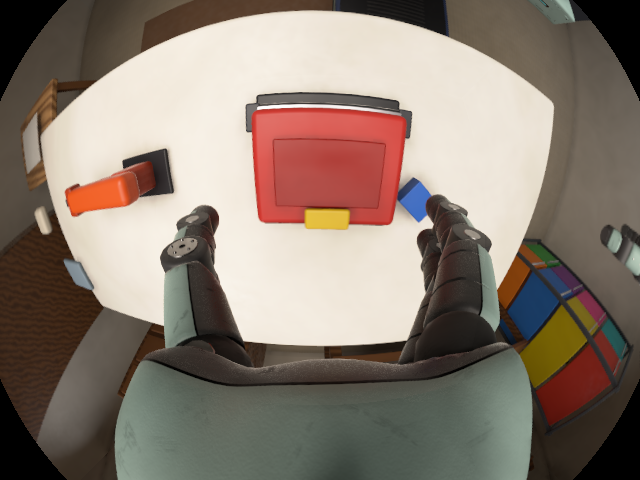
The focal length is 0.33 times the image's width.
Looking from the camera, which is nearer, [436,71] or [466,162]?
[436,71]

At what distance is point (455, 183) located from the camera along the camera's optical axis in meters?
0.332

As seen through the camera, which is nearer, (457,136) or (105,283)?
(457,136)

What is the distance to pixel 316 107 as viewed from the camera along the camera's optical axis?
0.730ft

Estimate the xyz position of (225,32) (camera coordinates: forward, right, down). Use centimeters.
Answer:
(19.3, -15.2, -33.3)

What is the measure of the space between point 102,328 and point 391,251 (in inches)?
93.21

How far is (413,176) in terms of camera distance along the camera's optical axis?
329 mm

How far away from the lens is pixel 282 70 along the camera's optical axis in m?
0.241

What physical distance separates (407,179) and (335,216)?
6.35 inches

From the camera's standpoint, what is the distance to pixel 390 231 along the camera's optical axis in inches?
15.14

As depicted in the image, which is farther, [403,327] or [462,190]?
[403,327]

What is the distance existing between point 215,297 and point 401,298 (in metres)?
0.493

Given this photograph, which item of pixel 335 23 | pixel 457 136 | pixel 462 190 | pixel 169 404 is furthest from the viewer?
pixel 462 190

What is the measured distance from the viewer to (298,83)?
253 millimetres

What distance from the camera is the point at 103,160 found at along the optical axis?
10.88 inches

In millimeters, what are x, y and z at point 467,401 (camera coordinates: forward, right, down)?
(22, 26, 28)

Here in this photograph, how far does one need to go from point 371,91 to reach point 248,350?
49.68 inches

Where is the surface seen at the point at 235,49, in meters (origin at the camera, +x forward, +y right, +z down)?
(0.214, -0.132, -0.299)

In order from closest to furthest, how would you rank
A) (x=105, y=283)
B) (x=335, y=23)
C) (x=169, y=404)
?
(x=169, y=404) → (x=335, y=23) → (x=105, y=283)

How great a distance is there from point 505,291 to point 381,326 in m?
1.416

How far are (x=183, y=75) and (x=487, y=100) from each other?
0.546 meters

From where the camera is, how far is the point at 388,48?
8.57 inches

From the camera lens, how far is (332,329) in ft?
1.765
